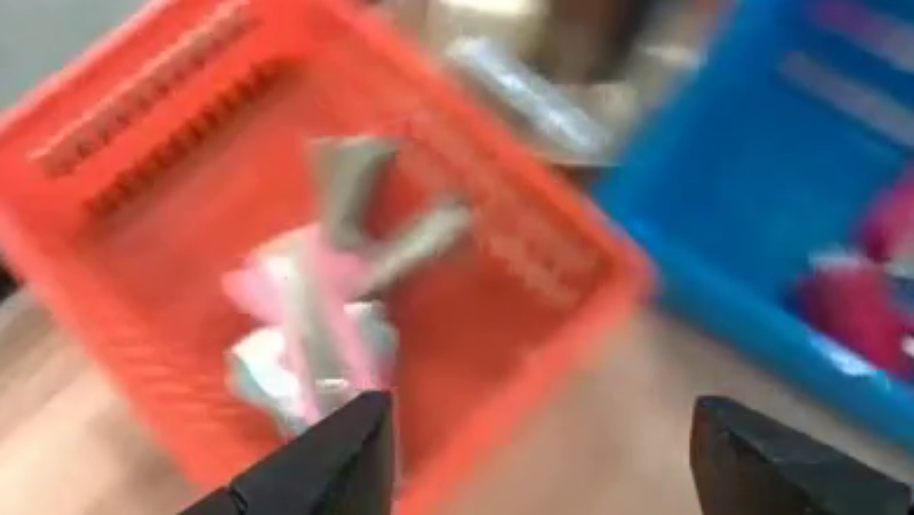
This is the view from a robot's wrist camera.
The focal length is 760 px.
| the orange basket at pixel x=134, y=179 in-plane end effector correction | 120 mm left, 13 mm up |
| TCP lateral offset to the blue basket at pixel x=866, y=73 | 111 mm right |
| forward fingertip travel left to the orange basket at pixel x=134, y=179 | 143 mm |
| EE vertical move in image to aim at the blue basket at pixel x=866, y=73 | up |
| the blue basket at pixel x=866, y=73 depth along approach from the jaw tips | 153 mm |
